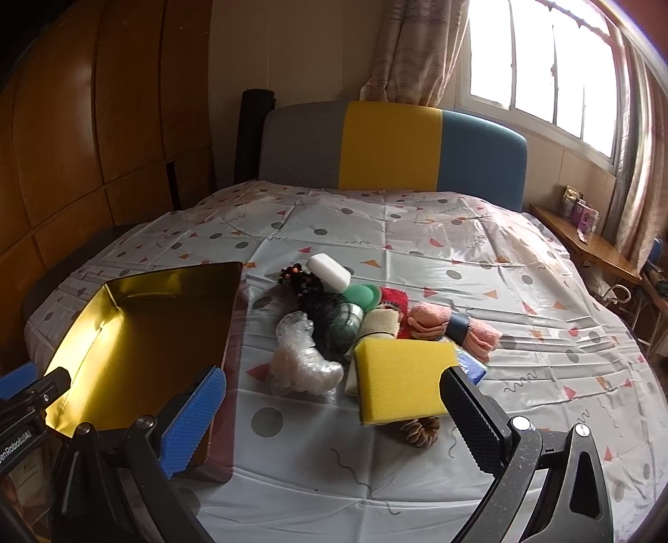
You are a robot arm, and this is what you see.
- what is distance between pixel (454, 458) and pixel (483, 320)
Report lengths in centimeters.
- 22.2 cm
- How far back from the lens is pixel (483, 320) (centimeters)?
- That's 33.6 cm.
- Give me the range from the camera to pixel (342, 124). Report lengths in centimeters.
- 84.6 cm from the camera.
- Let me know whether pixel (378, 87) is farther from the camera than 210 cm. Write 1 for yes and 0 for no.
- 0
